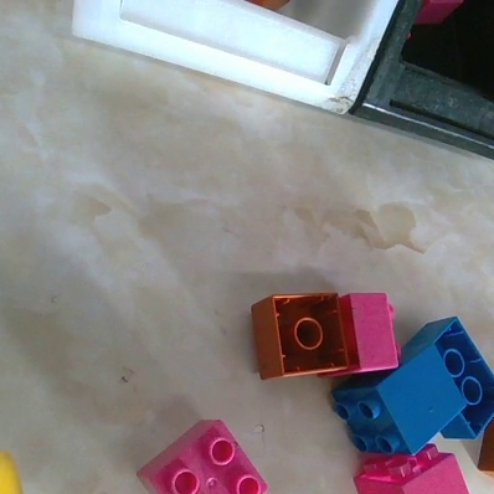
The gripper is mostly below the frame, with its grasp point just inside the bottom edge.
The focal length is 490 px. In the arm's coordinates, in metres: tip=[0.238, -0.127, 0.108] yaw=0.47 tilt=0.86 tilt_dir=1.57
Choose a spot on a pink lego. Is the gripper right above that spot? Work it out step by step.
Pink lego: pixel (202, 483)
Spot straight below the gripper: (144, 463)
Offset right in the image ~ 0.018 m
Offset up in the image ~ -0.007 m
Image right, in the arm's axes = (cos(yaw), sin(yaw)) = (cos(0.47), sin(0.47)) = (0.892, 0.453)
Image up, in the arm's axes = (-sin(yaw), cos(yaw)) = (-0.453, 0.892)
Move = offset right * image right + offset up * image up = 0.018 * (0.892, 0.453) + (-0.007) * (-0.453, 0.892) = (0.019, 0.002) m
Target = tip + move = (0.238, -0.127) + (0.019, 0.002) = (0.257, -0.125) m
Distance to move = sqrt(0.019**2 + 0.002**2) = 0.019 m
Lined up (within 0.02 m)? 0.019 < 0.02, so yes
